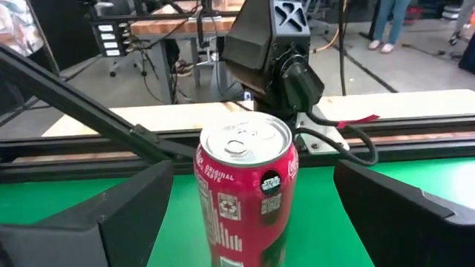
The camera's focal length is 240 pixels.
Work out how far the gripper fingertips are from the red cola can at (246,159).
1.6 cm.

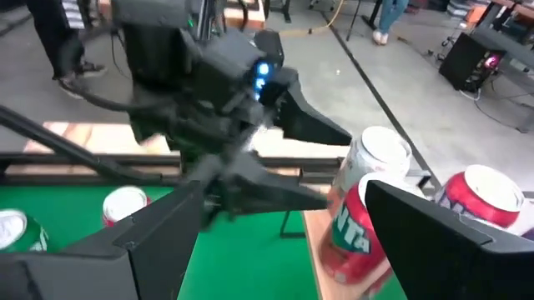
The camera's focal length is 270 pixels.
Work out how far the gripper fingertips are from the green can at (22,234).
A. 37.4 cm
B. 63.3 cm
A. 37.4 cm

